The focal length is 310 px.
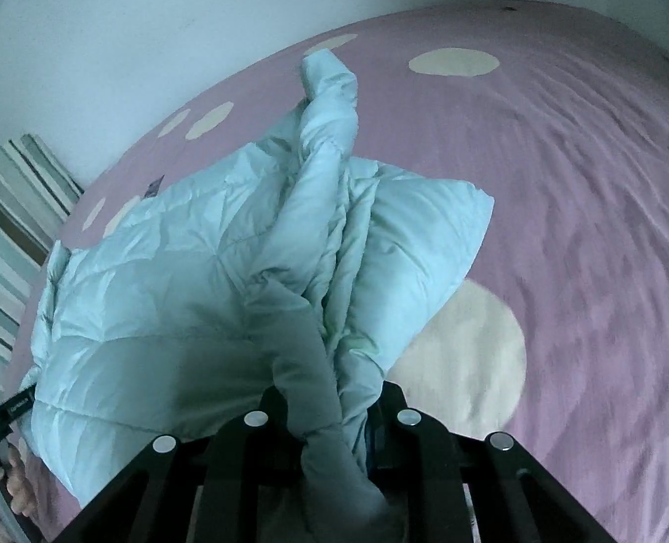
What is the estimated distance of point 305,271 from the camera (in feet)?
0.382

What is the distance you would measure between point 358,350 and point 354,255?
0.126 ft

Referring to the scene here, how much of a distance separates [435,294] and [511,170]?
0.106 m

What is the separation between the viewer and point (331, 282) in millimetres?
115

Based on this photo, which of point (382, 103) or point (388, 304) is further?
point (382, 103)

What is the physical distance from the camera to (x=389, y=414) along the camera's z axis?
0.253 ft

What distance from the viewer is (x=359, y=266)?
117mm

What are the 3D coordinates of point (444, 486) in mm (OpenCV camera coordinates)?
(24, 45, 49)

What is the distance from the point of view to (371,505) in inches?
2.34

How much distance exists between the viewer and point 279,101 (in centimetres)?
34.5

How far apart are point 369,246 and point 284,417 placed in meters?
0.073

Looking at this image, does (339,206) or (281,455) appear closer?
(281,455)

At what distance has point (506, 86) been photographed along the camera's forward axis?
201 mm

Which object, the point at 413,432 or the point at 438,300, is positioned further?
the point at 438,300

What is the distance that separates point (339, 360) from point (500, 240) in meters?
0.101

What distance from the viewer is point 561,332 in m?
0.102

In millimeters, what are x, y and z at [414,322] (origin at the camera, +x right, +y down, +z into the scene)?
(30, 19, 109)

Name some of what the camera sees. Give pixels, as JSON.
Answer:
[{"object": "twisted peak", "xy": [329, 82]}]
